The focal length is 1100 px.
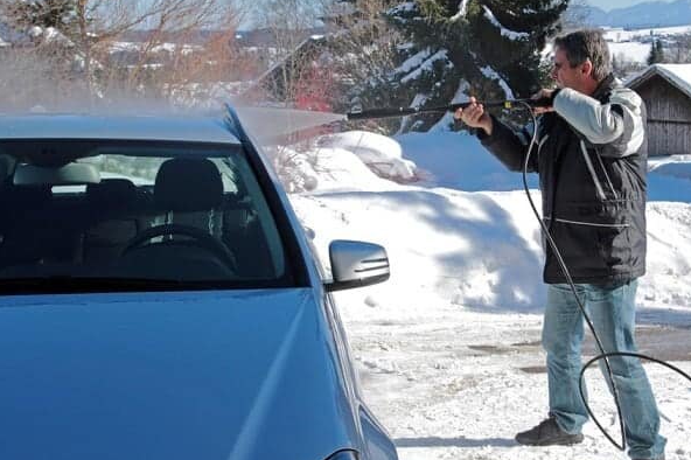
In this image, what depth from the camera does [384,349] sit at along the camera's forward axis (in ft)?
23.8

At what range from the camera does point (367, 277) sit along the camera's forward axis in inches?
137

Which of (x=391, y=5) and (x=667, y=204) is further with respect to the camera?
(x=391, y=5)

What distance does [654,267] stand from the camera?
1004 cm

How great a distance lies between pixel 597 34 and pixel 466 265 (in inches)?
213

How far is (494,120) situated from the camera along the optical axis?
4752 mm

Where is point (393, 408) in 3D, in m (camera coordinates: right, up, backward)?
(0.25, -0.92, -5.70)

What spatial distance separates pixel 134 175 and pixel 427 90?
33.9 metres

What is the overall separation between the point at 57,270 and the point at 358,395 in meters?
1.03

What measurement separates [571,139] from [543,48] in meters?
34.6

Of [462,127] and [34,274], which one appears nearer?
[34,274]

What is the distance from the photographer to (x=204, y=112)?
183 inches

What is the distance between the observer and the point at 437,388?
6.13m

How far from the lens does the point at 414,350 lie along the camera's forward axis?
7191 mm

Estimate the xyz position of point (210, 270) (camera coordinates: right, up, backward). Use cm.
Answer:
(-41, -12, -334)

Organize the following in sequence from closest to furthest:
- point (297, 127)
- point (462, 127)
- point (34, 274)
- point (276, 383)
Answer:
1. point (276, 383)
2. point (34, 274)
3. point (297, 127)
4. point (462, 127)

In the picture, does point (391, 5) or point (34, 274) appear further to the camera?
point (391, 5)

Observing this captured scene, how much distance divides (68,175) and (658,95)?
4090 centimetres

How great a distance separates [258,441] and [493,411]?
3.49m

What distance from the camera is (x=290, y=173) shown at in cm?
2031

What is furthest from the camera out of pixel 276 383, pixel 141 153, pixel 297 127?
pixel 297 127

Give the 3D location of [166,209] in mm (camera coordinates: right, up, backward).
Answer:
(-607, 69, -3714)

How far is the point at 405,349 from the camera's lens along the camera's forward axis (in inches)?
285
